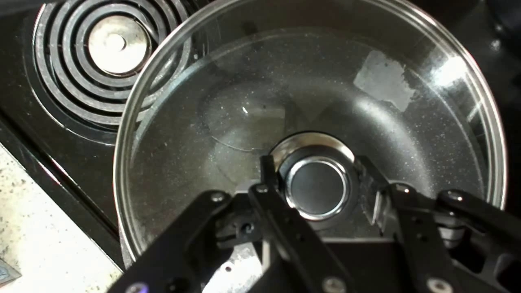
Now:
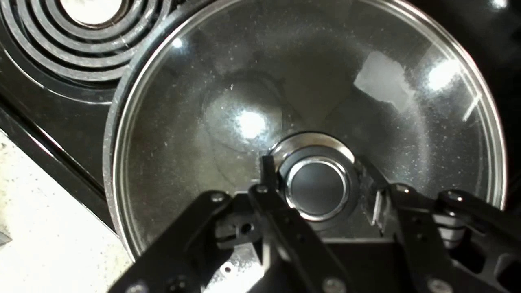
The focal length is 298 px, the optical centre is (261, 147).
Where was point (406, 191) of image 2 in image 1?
on the gripper
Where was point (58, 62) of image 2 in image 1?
[83, 107]
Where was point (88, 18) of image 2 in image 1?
[113, 68]
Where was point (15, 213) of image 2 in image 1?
[27, 248]
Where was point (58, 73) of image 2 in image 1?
[83, 116]
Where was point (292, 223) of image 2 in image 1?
on the gripper
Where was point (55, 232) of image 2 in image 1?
[64, 268]
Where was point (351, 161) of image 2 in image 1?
moved
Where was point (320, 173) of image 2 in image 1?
moved
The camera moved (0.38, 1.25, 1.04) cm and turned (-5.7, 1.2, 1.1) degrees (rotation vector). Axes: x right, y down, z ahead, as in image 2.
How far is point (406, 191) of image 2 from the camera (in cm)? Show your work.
In image 1: it moves with the camera, so can't triangulate
Estimated depth ≈ 12.5 cm
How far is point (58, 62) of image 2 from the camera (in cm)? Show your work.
In image 1: (83, 107)
Lens distortion: small
Corrected for the turn = (83, 107) rotated by (5.7, -1.2, -1.1) degrees = (70, 79)
Shift in y = 79 − 62 = 17 px
Pixels from centre = 79 − 147 = -68 px
Depth = (focal length × move down − pixels from centre × move ahead) ÷ shift = (298 × 1.25 − (-68) × 1.04) ÷ 17 = (372.5 − (-70.72)) ÷ 17 = 443.22 ÷ 17 = 26.1 cm
